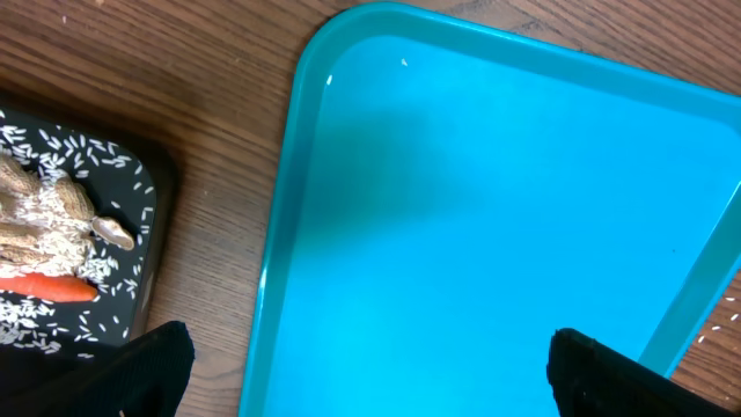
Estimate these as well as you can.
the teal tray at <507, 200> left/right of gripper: right
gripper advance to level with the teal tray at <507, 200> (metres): 0.146
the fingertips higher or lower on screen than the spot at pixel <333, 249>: lower
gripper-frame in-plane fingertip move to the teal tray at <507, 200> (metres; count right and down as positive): [0.086, 0.028]
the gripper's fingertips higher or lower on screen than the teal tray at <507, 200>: lower
